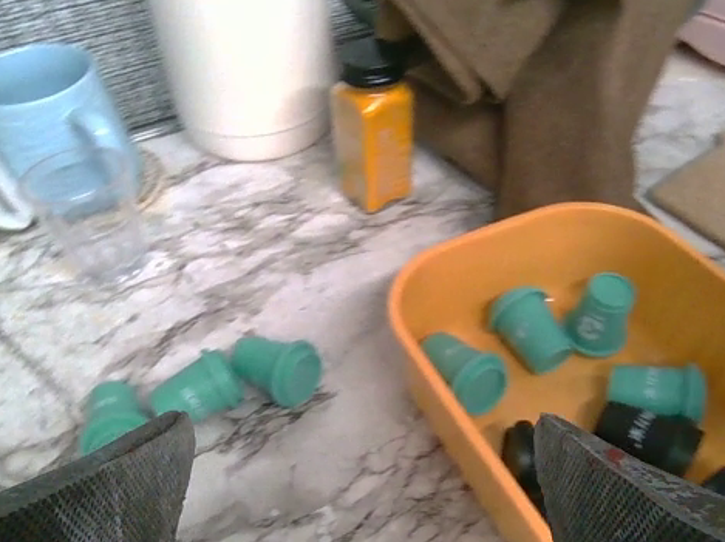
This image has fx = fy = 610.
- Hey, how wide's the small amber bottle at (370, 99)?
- Approximately 5.3 cm
